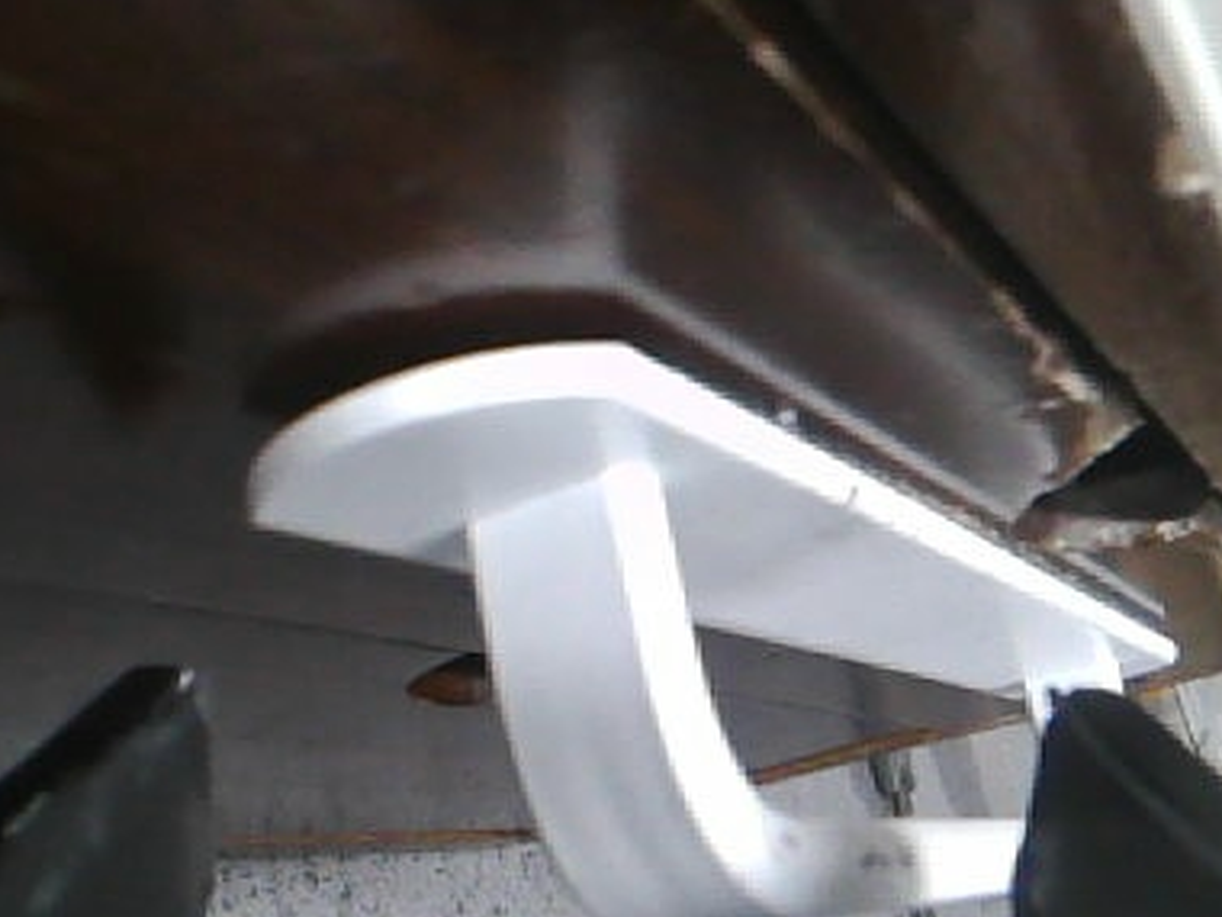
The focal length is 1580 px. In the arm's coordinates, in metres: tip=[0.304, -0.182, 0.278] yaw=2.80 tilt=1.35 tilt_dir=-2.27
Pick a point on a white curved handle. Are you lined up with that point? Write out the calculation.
White curved handle: at (619, 731)
Where the gripper would land, going straight down: (629, 792)
Error right in the picture ≈ -0.009 m
Error up in the picture ≈ -0.001 m
Picture right, in the arm's axes = (cos(yaw), sin(yaw)) = (cos(2.80), sin(2.80)) = (-0.942, 0.335)
Picture up, in the arm's axes = (-sin(yaw), cos(yaw)) = (-0.335, -0.942)
Move = error right × picture right + error up × picture up = -0.009 × (-0.942, 0.335) + (-0.001) × (-0.335, -0.942) = (0.009, -0.002) m
New position = tip + move = (0.304, -0.182) + (0.009, -0.002) = (0.313, -0.184) m
Length of the move = √(0.009² + (-0.002)²) = 0.009 m
Lined up (within 0.02 m)? 0.009 < 0.02, so yes
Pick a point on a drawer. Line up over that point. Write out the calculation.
Drawer: at (252, 117)
Where the gripper would land, going straight down: (629, 792)
Error right in the picture ≈ -0.062 m
Error up in the picture ≈ -0.001 m
Picture right, in the arm's axes = (cos(yaw), sin(yaw)) = (cos(2.80), sin(2.80)) = (-0.942, 0.335)
Picture up, in the arm's axes = (-sin(yaw), cos(yaw)) = (-0.335, -0.942)
Move = error right × picture right + error up × picture up = -0.062 × (-0.942, 0.335) + (-0.001) × (-0.335, -0.942) = (0.059, -0.020) m
New position = tip + move = (0.304, -0.182) + (0.059, -0.020) = (0.363, -0.202) m
Length of the move = √(0.059² + (-0.020)²) = 0.062 m
Lined up to begin with (within 0.02 m)? 0.062 ≥ 0.02, so no
